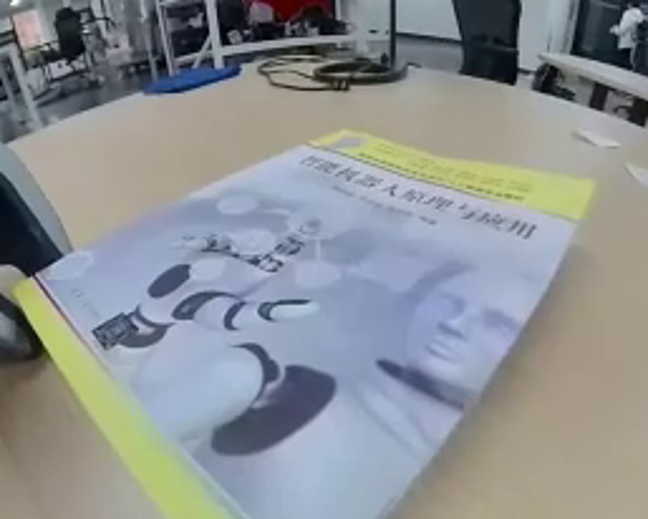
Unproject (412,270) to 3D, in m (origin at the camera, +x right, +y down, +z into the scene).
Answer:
(0.037, 0.004, 0.163)

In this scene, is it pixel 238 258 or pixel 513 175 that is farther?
pixel 513 175

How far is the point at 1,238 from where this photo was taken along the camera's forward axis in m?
0.175

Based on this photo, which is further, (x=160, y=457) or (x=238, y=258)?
(x=238, y=258)

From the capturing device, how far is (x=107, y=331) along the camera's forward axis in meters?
0.134

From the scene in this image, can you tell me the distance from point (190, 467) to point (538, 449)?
0.110 m

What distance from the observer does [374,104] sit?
1.567ft

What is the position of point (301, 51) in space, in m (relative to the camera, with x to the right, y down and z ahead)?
(-0.145, -1.648, 2.984)

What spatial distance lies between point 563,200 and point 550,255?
6.5cm

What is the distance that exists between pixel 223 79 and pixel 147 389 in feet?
2.272

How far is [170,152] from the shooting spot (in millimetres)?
350

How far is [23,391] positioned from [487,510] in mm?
175

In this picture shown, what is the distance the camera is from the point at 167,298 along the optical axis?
0.132 meters

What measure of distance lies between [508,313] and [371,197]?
0.101m

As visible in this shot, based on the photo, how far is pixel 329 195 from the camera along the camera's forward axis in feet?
0.718

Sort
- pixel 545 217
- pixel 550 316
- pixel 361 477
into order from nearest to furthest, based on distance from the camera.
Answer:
pixel 361 477
pixel 550 316
pixel 545 217

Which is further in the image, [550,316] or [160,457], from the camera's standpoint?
[550,316]

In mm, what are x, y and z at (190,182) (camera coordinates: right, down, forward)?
(-99, -61, 284)

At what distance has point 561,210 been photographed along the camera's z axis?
0.207 metres

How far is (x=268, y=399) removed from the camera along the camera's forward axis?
10.4cm

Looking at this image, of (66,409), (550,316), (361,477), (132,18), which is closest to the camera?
(361,477)

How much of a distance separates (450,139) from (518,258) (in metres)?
0.229

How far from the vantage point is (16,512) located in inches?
3.16
